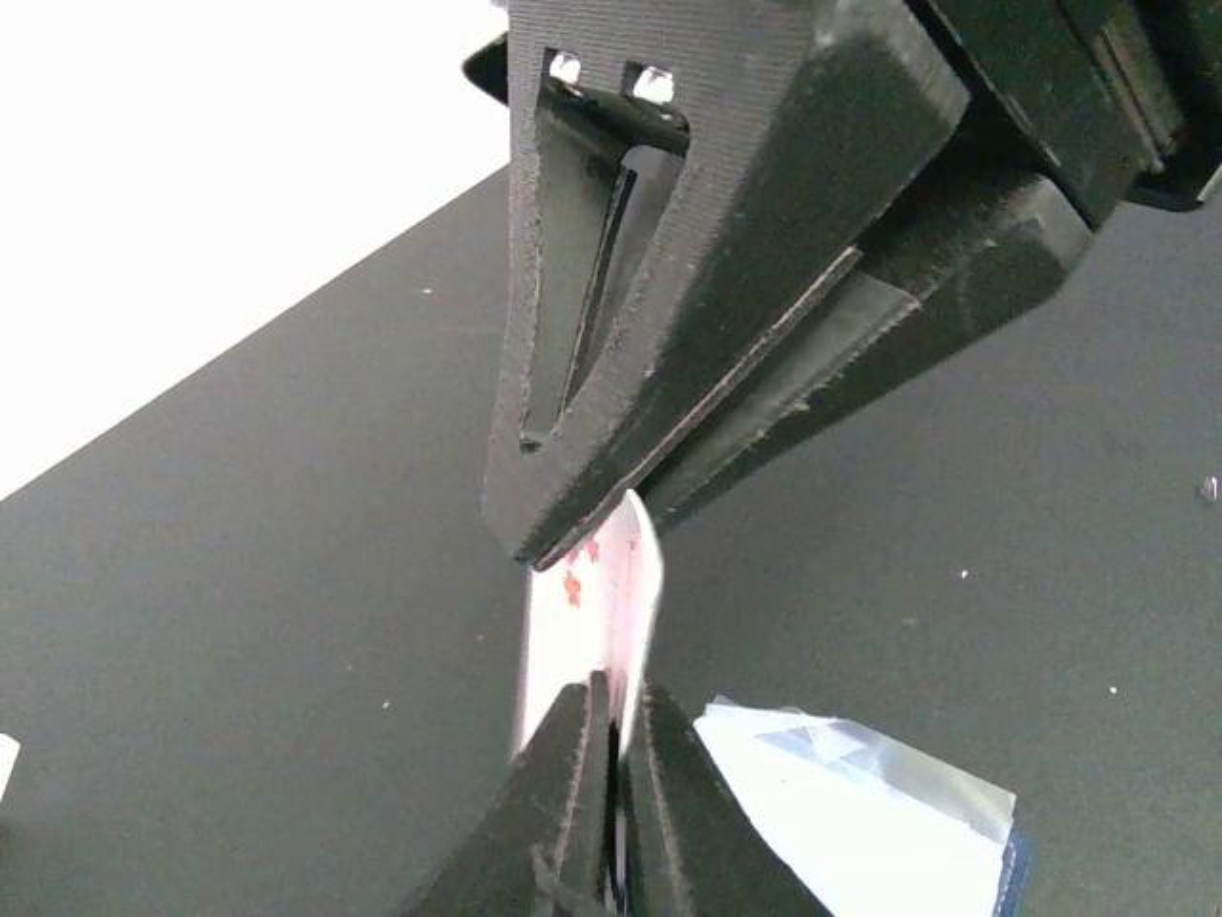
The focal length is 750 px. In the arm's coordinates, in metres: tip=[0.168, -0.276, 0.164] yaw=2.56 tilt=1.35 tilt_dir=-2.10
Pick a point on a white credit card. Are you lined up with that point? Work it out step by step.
White credit card: at (592, 606)
Spot straight below the gripper: (616, 724)
Offset right in the image ≈ -0.004 m
Offset up in the image ≈ 0.019 m
Image right, in the arm's axes = (cos(yaw), sin(yaw)) = (cos(2.56), sin(2.56)) = (-0.836, 0.549)
Image up, in the arm's axes = (-sin(yaw), cos(yaw)) = (-0.549, -0.836)
Move = offset right × image right + offset up × image up = -0.004 × (-0.836, 0.549) + 0.019 × (-0.549, -0.836) = (-0.007, -0.018) m
Target = tip + move = (0.168, -0.276) + (-0.007, -0.018) = (0.161, -0.294) m
Distance to move = √((-0.007)² + (-0.018)²) = 0.019 m
Lined up (within 0.02 m)? 0.019 < 0.02, so yes
